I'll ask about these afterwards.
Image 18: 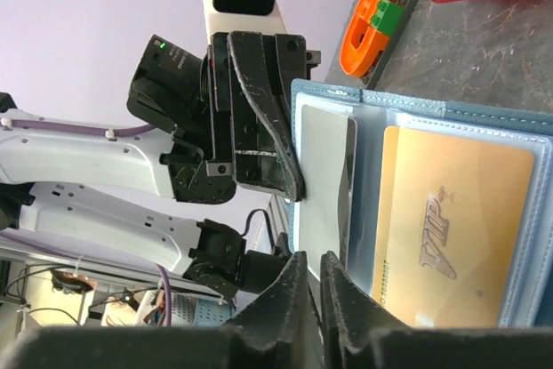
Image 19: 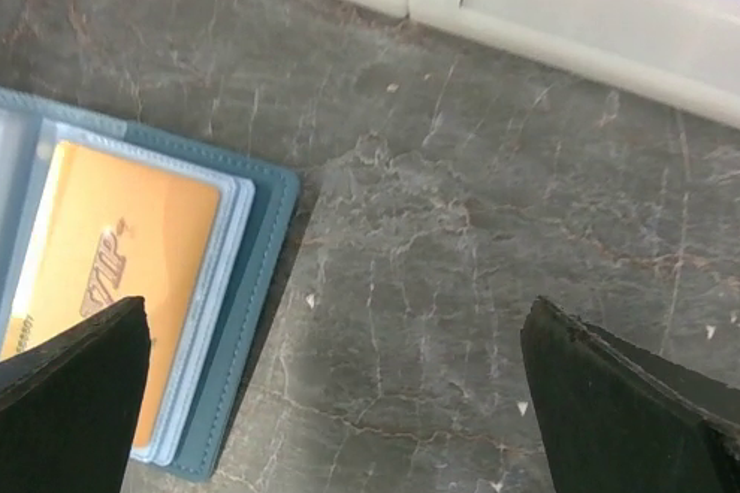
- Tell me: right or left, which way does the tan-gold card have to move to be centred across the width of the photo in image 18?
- Left.
